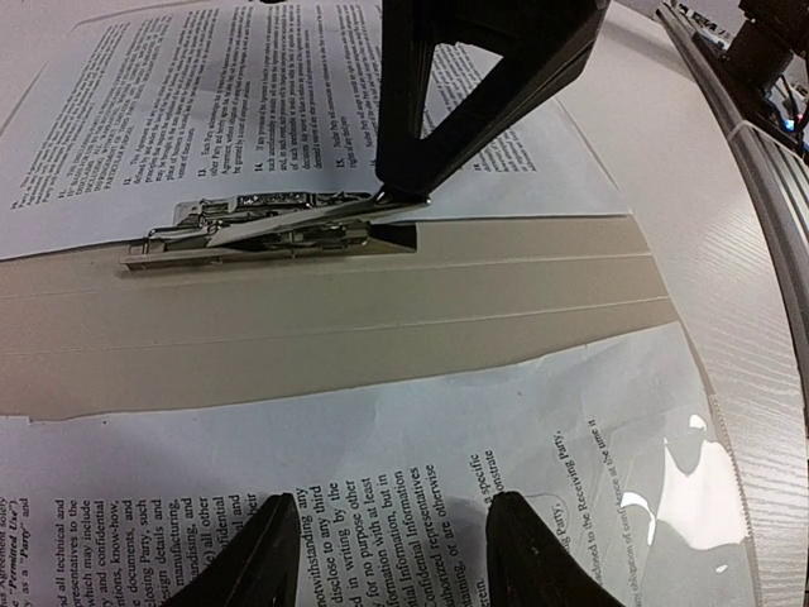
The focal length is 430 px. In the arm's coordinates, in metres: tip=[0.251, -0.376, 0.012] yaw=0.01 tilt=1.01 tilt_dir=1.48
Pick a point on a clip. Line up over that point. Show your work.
Clip: pixel (271, 226)
Spot straight below the gripper: (384, 521)
Offset right in the image ≈ -0.041 m
Offset up in the image ≈ 0.090 m
Image right, in the arm's axes = (cos(yaw), sin(yaw)) = (cos(0.01), sin(0.01)) = (1.000, 0.010)
Image up, in the arm's axes = (-sin(yaw), cos(yaw)) = (-0.010, 1.000)
Move = offset right * image right + offset up * image up = -0.041 * (1.000, 0.010) + 0.090 * (-0.010, 1.000) = (-0.042, 0.090) m
Target = tip + move = (0.251, -0.376) + (-0.042, 0.090) = (0.209, -0.286) m
Distance to move = sqrt((-0.042)^2 + 0.090^2) = 0.099 m
Lined up before the move (within 0.02 m)? 0.099 >= 0.02, so no
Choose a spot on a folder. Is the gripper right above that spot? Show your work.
Folder: pixel (379, 318)
Spot straight below the gripper: (384, 521)
Offset right in the image ≈ -0.002 m
Offset up in the image ≈ 0.061 m
Image right, in the arm's axes = (cos(yaw), sin(yaw)) = (cos(0.01), sin(0.01)) = (1.000, 0.010)
Image up, in the arm's axes = (-sin(yaw), cos(yaw)) = (-0.010, 1.000)
Move = offset right * image right + offset up * image up = -0.002 * (1.000, 0.010) + 0.061 * (-0.010, 1.000) = (-0.003, 0.061) m
Target = tip + move = (0.251, -0.376) + (-0.003, 0.061) = (0.248, -0.315) m
Distance to move = sqrt((-0.003)^2 + 0.061^2) = 0.061 m
Lined up (within 0.02 m)? 0.061 >= 0.02, so no
